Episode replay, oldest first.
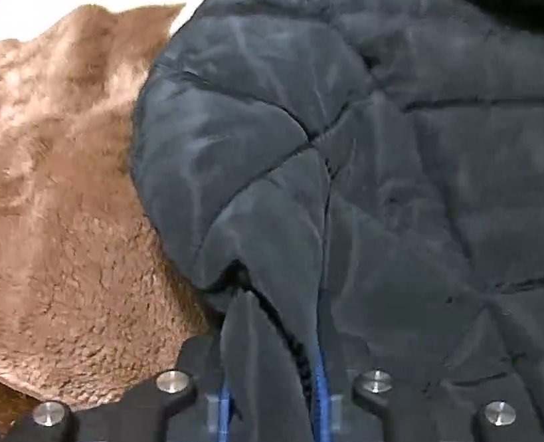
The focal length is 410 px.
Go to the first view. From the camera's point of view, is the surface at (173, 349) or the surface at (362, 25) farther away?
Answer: surface at (362, 25)
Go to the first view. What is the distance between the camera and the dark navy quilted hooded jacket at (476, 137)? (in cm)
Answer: 15.1
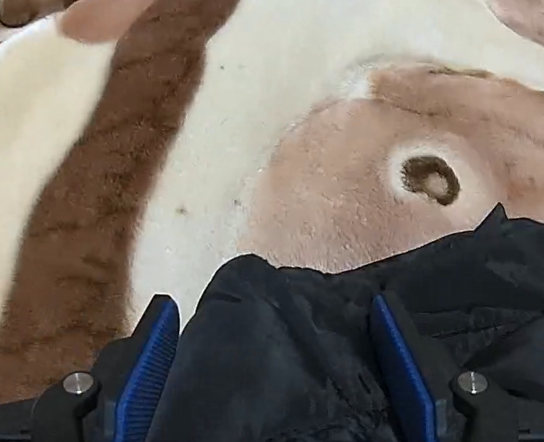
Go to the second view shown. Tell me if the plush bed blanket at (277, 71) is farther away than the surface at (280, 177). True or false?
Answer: True
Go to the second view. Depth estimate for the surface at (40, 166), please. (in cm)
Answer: 18.2
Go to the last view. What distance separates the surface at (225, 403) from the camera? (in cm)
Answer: 10.0
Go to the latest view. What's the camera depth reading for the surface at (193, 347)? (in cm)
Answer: 11.5
